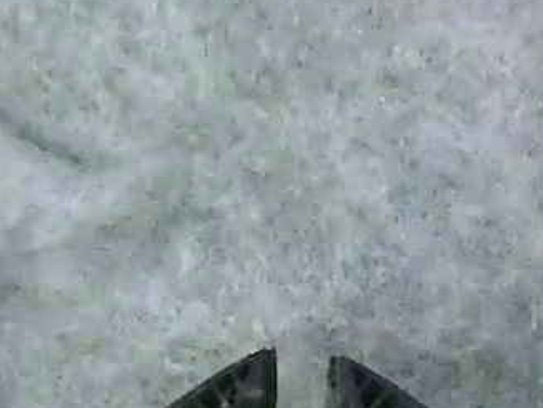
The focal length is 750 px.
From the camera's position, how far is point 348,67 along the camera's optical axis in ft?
0.495

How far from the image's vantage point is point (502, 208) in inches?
5.71

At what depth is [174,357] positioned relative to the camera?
5.56 inches

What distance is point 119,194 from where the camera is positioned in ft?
0.480

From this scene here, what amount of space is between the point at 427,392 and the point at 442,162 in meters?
0.045

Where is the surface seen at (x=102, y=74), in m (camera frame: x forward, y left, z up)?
(0.150, 0.032, 0.024)

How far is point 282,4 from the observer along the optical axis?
153mm

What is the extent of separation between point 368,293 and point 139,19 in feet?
0.227

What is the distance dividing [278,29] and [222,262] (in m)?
0.048

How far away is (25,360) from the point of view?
14.1 centimetres

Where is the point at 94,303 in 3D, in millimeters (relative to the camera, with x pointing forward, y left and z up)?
(143, 32, -19)

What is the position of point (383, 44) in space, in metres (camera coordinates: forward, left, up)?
(0.152, -0.023, 0.032)

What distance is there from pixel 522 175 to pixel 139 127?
0.247ft

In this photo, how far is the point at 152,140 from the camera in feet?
0.486

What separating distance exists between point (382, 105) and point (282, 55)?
22mm

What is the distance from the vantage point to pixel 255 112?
0.149m

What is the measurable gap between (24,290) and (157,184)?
3.1 centimetres

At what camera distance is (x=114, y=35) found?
0.152 meters
